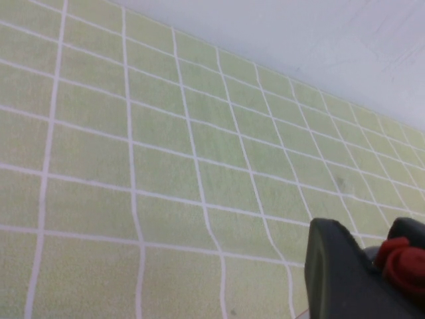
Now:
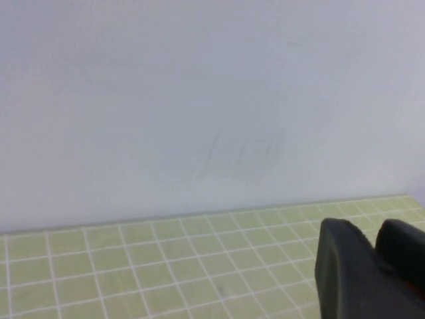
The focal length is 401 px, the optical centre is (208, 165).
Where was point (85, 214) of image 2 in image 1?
[182, 11]
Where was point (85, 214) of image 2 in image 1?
[181, 10]
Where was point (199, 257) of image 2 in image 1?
[313, 132]
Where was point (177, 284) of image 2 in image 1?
[285, 150]
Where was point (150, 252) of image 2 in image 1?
[254, 97]
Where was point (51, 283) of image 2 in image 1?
[122, 68]
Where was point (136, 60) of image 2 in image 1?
out of view
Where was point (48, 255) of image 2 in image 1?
[121, 34]
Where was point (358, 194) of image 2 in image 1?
out of view
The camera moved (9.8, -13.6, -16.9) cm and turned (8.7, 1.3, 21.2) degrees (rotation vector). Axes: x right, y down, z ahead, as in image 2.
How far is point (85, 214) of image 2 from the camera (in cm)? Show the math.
In image 1: (182, 11)
Lens distortion: small
Corrected for the turn = (182, 11) rotated by (-8.7, -1.3, -21.2) degrees = (133, 96)
Disparity in y = 96 − 214 = -118 px
Pixels from centre = 96 − 165 = -69 px
Depth = (focal length × move down − pixels from centre × move ahead) / disparity = (401 × (-13.6) − (-69) × (-16.9)) / (-118) = (-5453.6 − 1166.1) / (-118) = -6619.7 / (-118) = 56.1 cm
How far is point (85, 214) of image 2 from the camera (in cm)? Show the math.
In image 1: (181, 10)
Lens distortion: small
Corrected for the turn = (181, 10) rotated by (-8.7, -1.3, -21.2) degrees = (132, 96)
Disparity in y = 96 − 214 = -118 px
Pixels from centre = 96 − 165 = -69 px
Depth = (focal length × move down − pixels from centre × move ahead) / disparity = (401 × (-13.6) − (-69) × (-16.9)) / (-118) = (-5453.6 − 1166.1) / (-118) = -6619.7 / (-118) = 56.1 cm
